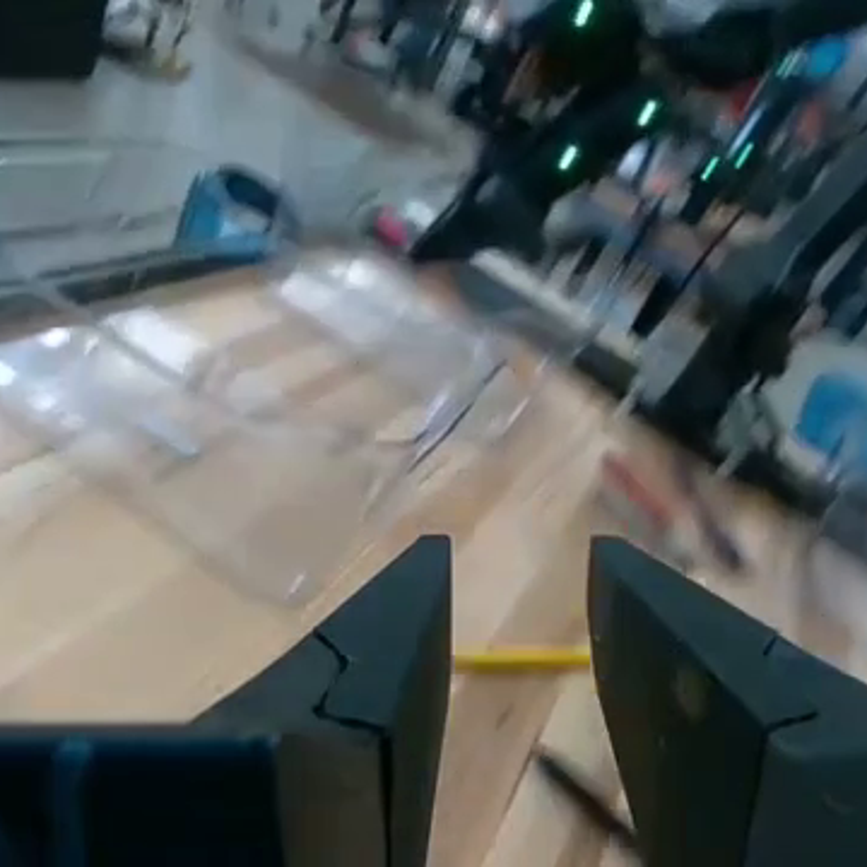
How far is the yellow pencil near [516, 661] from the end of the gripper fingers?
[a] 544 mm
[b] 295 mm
[b]
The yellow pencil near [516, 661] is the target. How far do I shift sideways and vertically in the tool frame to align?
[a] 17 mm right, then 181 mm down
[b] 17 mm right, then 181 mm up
[a]
